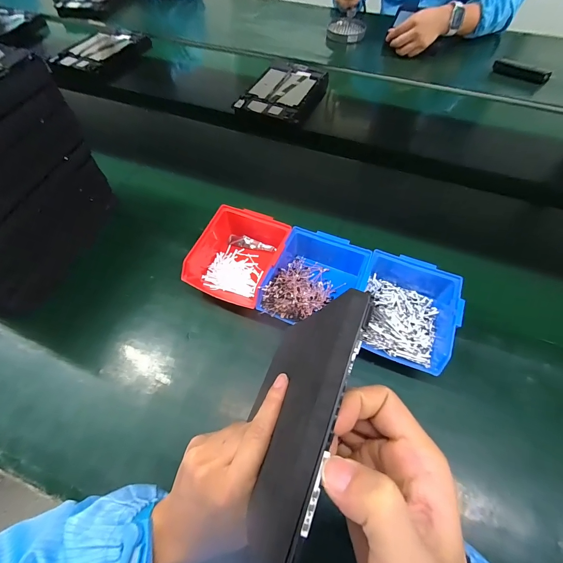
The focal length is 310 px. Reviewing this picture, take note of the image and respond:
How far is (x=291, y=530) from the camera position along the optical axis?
14.8cm

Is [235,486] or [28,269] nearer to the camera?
[235,486]

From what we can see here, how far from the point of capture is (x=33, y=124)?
0.375 m

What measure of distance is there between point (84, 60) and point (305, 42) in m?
0.924

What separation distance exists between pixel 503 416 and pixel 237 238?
0.459m

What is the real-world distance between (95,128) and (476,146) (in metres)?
1.231

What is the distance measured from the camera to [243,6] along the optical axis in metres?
1.286

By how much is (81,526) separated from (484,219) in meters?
1.358

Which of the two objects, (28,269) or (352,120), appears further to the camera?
(352,120)

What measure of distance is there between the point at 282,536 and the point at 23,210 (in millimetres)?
462

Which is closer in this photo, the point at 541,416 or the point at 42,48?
the point at 541,416

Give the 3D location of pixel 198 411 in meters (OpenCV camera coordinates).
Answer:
(-0.105, 0.164, 0.391)

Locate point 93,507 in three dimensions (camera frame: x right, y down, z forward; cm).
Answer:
(-17.1, 20.6, 28.3)

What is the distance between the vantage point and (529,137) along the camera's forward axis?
0.978 meters

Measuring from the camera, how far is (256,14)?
1289 millimetres

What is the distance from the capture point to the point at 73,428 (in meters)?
0.384

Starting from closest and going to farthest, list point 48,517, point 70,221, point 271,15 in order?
point 48,517 → point 70,221 → point 271,15

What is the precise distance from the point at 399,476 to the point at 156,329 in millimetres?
373

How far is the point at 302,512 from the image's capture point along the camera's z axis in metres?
0.151

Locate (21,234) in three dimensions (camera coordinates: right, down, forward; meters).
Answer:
(-0.336, -0.061, 0.401)

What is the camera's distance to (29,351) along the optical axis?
1.418ft

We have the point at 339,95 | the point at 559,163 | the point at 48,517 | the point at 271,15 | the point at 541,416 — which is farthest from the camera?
the point at 271,15

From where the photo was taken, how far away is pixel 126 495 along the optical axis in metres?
0.294
